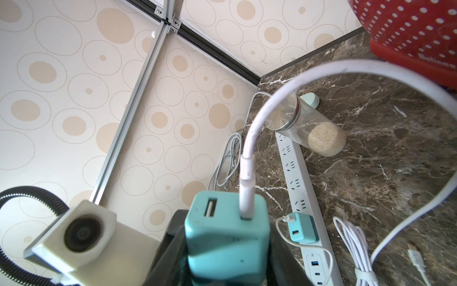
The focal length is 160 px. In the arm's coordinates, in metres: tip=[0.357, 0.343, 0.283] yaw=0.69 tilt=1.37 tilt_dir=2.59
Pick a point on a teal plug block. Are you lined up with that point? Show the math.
Teal plug block: pixel (227, 241)
Where the gripper would land if lowered straight down: (410, 268)
Gap right in the picture ≈ 0.021 m (measured in the arm's xy plane; from this camera angle, the point appears left of the landing spot)
Gap up in the picture ≈ -0.009 m (measured in the arm's xy plane; from this camera angle, the point appears above the landing spot)
Picture right, in the arm's axes = (cos(yaw), sin(yaw)) = (cos(0.69), sin(0.69)) = (0.771, 0.637)
Picture up, in the arm's axes = (-sin(yaw), cos(yaw)) = (-0.637, 0.771)
Move = gap right × picture right + gap up × picture up = 0.021 × (0.771, 0.637) + (-0.009) × (-0.637, 0.771) = (0.022, 0.006) m
Goal = tip + move = (0.357, 0.343) + (0.022, 0.006) = (0.379, 0.349) m
Length of the move = √(0.022² + 0.006²) = 0.023 m
Lined up (within 0.02 m)? 0.023 ≥ 0.02, so no
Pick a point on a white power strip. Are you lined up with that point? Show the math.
White power strip: pixel (302, 196)
Where the gripper would land if lowered straight down: (410, 268)
Gap right in the picture ≈ -0.095 m
Gap up in the picture ≈ 0.116 m
Picture right, in the arm's axes = (cos(yaw), sin(yaw)) = (cos(0.69), sin(0.69)) = (0.771, 0.637)
Picture up, in the arm's axes = (-sin(yaw), cos(yaw)) = (-0.637, 0.771)
Move = gap right × picture right + gap up × picture up = -0.095 × (0.771, 0.637) + 0.116 × (-0.637, 0.771) = (-0.147, 0.029) m
Goal = tip + move = (0.357, 0.343) + (-0.147, 0.029) = (0.210, 0.372) m
Length of the move = √((-0.147)² + 0.029²) = 0.150 m
Lined up (within 0.02 m)? 0.150 ≥ 0.02, so no
